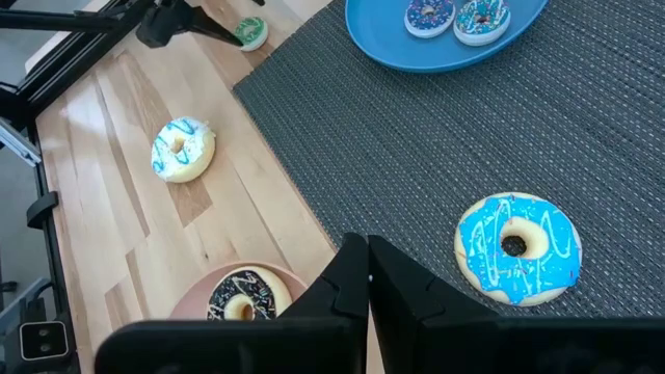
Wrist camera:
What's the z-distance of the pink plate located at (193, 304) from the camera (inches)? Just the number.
13.0
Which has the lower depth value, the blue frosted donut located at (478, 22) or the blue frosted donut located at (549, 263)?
blue frosted donut located at (549, 263)
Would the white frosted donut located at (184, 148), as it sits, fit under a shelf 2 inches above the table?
Yep
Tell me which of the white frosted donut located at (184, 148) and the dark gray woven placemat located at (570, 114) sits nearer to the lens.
dark gray woven placemat
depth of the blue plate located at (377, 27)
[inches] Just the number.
14.9
